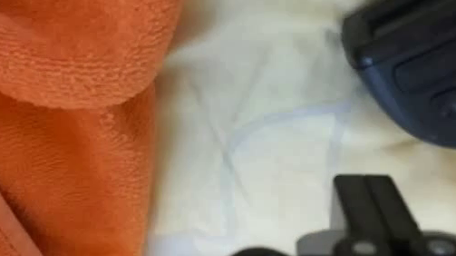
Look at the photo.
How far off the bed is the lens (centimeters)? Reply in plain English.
The camera is 24.2 centimeters above the bed.

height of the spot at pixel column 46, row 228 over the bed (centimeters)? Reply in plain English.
Measured up from the bed, the spot at pixel column 46, row 228 is at 2.8 centimeters.

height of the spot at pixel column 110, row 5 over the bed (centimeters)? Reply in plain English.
Relative to the bed, the height of the spot at pixel column 110, row 5 is 2.5 centimeters.

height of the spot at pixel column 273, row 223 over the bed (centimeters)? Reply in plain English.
Relative to the bed, the height of the spot at pixel column 273, row 223 is 0.0 centimeters.

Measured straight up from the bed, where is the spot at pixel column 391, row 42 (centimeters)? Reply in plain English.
The spot at pixel column 391, row 42 is 2.5 centimeters above the bed.

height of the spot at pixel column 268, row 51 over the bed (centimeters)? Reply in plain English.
Measured up from the bed, the spot at pixel column 268, row 51 is at 0.0 centimeters.

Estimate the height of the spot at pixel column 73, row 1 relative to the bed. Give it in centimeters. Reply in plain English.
Relative to the bed, the height of the spot at pixel column 73, row 1 is 1.9 centimeters.

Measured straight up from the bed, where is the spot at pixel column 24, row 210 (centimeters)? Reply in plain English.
Measured up from the bed, the spot at pixel column 24, row 210 is at 3.1 centimeters.

